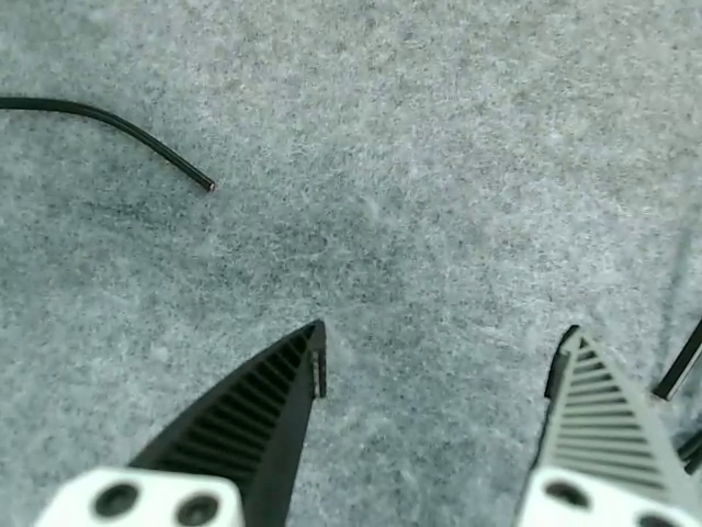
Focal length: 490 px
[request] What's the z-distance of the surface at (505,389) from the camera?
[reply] 17.6 centimeters
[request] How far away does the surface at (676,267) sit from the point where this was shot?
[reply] 18.5 centimeters
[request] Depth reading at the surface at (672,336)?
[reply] 18.2 centimeters
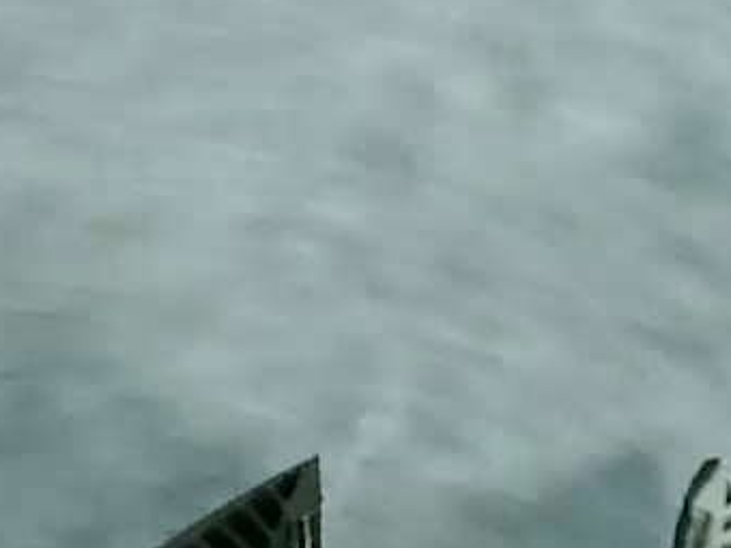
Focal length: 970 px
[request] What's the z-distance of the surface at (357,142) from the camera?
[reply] 14.8 centimeters
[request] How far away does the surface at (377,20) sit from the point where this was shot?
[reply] 15.0 centimeters
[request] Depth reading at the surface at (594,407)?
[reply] 13.1 centimeters
